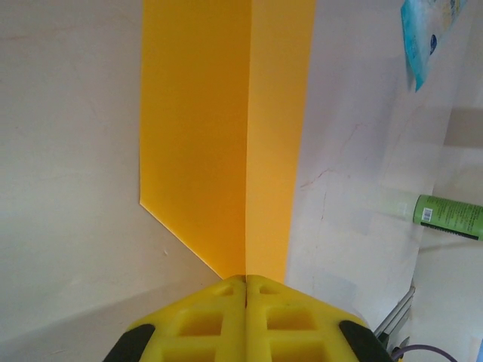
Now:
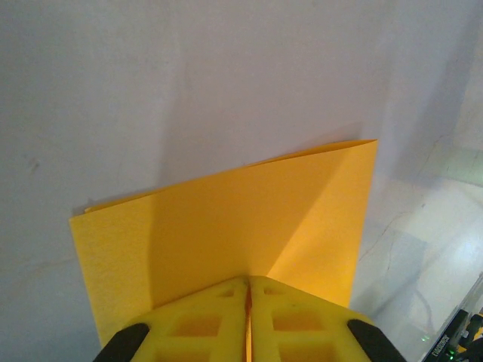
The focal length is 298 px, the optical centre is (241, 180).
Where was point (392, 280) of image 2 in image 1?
[325, 235]
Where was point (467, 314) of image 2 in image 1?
[388, 338]
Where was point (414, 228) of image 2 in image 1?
[342, 194]
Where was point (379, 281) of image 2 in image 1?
[315, 226]
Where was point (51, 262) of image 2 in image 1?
[122, 17]
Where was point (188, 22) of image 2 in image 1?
out of view
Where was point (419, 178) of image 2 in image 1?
[345, 147]
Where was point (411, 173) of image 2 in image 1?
[340, 138]
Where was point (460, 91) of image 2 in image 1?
[373, 95]
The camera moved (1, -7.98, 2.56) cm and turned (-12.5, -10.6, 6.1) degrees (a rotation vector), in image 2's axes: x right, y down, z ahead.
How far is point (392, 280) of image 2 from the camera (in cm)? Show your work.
Same point in image 1: (325, 235)
Lens distortion: small
With the camera's turn undone = (325, 235) rotated by (12.5, 10.6, -6.1) degrees = (389, 158)
Disparity in y = 158 - 280 = -122 px
Pixels from centre = 158 - 180 = -22 px
Depth = (focal length * move down - pixels from centre * move ahead) / disparity = (298 * (-7.98) - (-22) * 2.56) / (-122) = (-2378.04 - (-56.32)) / (-122) = -2321.72 / (-122) = 19.0 cm
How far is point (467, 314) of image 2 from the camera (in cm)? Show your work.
Same point in image 1: (388, 338)
Lens distortion: small
With the camera's turn undone = (388, 338) rotated by (12.5, 10.6, -6.1) degrees = (461, 256)
Disparity in y = 256 - 314 = -58 px
Pixels from centre = 256 - 180 = 76 px
Depth = (focal length * move down - pixels from centre * move ahead) / disparity = (298 * (-7.98) - 76 * 2.56) / (-58) = (-2378.04 - 194.56) / (-58) = -2572.6 / (-58) = 44.4 cm
